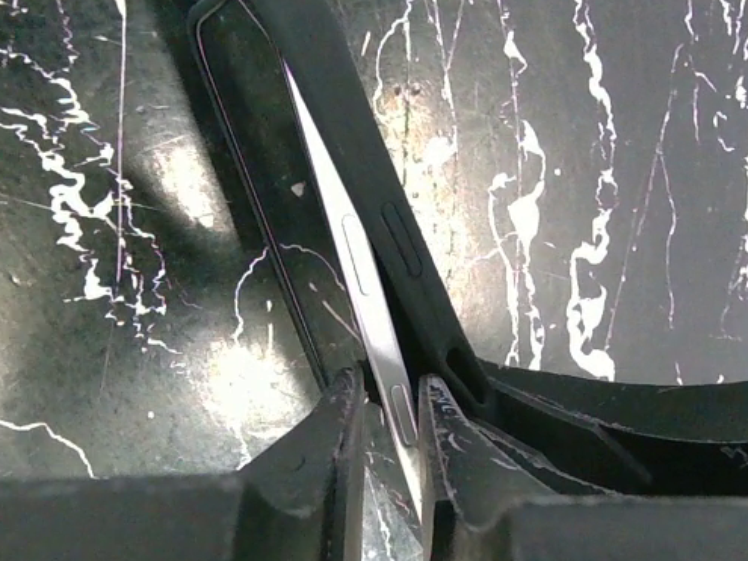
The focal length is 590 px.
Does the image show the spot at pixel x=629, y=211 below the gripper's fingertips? no
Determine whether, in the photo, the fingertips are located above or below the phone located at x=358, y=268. below
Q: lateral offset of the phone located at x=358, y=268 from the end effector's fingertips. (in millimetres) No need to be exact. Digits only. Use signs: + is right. -8
